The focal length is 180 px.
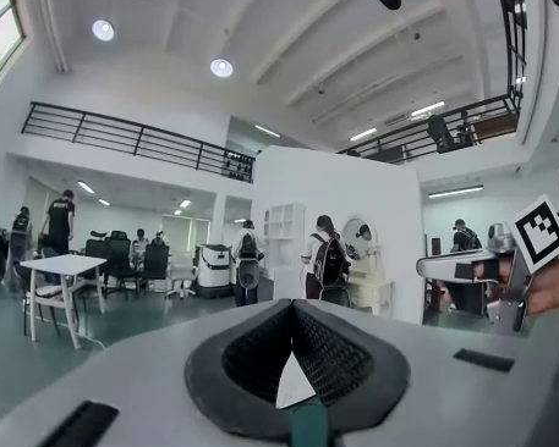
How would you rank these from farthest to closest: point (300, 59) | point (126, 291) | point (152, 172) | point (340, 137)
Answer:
point (340, 137) → point (300, 59) → point (152, 172) → point (126, 291)

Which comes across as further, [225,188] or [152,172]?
[225,188]

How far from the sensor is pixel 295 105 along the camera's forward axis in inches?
229.24

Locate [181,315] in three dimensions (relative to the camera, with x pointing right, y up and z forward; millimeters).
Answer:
(-1436, -1371, 2436)

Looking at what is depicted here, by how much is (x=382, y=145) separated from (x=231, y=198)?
156.56 inches

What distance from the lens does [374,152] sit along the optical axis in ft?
13.735

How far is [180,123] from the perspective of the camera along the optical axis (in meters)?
3.880

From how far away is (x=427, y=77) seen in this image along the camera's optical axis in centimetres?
357.0

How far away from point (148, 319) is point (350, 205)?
125.20 inches

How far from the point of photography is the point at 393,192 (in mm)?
1977

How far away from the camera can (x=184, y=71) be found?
3762 mm

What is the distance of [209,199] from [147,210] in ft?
12.992

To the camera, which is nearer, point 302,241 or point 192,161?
point 302,241

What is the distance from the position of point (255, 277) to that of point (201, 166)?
3.160 m

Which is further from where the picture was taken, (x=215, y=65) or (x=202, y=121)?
(x=202, y=121)

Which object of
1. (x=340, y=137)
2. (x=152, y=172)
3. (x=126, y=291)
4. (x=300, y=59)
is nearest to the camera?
(x=126, y=291)

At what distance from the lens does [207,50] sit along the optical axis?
3.595 m

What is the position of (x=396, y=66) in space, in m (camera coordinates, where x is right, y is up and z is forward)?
(3.364, 4.499, 3.639)

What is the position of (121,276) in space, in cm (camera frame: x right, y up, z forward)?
(-269.5, -95.3, 261.0)

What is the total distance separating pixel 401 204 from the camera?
6.198ft

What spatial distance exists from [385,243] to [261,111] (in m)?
5.304

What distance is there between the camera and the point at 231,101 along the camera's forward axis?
4654mm

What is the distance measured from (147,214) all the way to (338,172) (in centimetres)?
747.4
